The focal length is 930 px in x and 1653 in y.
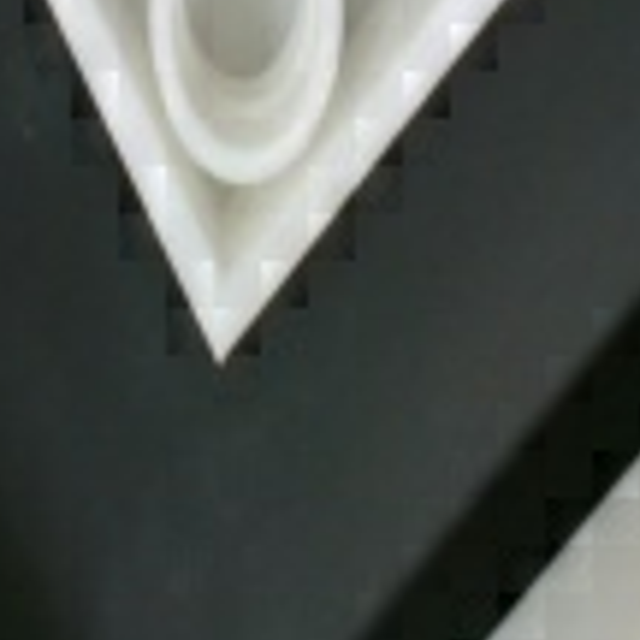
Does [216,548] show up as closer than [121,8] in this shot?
No

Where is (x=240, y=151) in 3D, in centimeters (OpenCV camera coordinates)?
(-1.4, -1.6, 15.8)

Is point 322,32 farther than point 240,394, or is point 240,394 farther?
point 240,394

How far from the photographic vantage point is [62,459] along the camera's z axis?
0.647 ft

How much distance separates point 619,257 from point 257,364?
0.252 feet

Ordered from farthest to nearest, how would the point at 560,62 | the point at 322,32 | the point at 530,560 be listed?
the point at 530,560, the point at 560,62, the point at 322,32

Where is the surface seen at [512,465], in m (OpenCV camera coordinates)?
(0.041, 0.018, 0.211)

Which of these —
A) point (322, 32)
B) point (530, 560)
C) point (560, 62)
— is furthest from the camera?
point (530, 560)

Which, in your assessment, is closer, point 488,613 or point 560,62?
point 560,62

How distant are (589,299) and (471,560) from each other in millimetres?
41

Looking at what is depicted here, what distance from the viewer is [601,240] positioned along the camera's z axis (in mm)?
203

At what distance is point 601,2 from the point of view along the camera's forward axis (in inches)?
7.58

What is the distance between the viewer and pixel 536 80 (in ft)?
0.64

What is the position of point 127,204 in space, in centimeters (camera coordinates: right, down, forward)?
(-3.9, -1.3, 18.8)

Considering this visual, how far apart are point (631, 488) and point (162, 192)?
11.4cm

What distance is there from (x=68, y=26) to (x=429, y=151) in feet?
0.26

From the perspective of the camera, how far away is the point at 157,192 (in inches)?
6.09

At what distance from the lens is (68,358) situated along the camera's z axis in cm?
19.3

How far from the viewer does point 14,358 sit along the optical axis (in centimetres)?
19.1

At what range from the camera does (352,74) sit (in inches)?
6.72

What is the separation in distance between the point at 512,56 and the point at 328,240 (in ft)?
0.14

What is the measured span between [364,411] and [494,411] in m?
0.03

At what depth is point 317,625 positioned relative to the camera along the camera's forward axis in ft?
0.70
